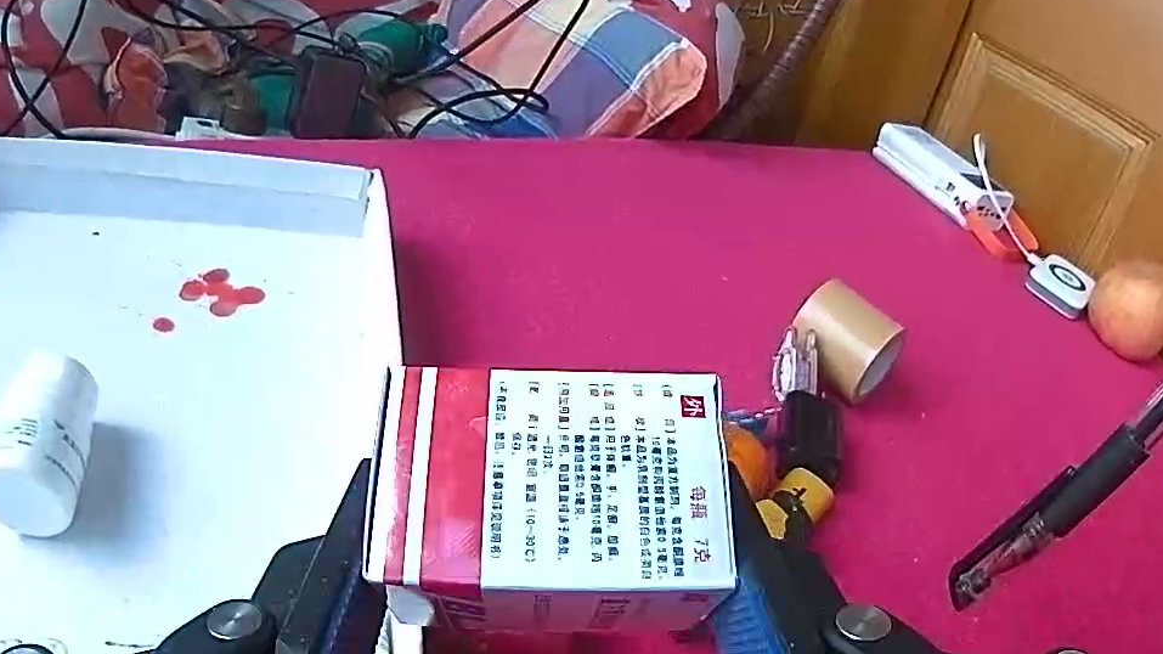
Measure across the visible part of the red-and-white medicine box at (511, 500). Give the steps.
Actual size ≈ 4.8 cm
Endpoints: (371, 500), (730, 500)
Apparent size = 730 - 371 = 359 px
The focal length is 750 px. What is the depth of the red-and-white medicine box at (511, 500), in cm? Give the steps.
Depth = focal length · actual size / apparent size = 750 · 4.8 / 359 = 10.0 cm
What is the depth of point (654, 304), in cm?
41.5
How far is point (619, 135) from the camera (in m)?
0.608
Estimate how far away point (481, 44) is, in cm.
72.7
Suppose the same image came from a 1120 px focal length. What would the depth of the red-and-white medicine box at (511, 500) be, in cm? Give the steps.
Depth = focal length · actual size / apparent size = 1120 · 4.8 / 359 = 15.0 cm
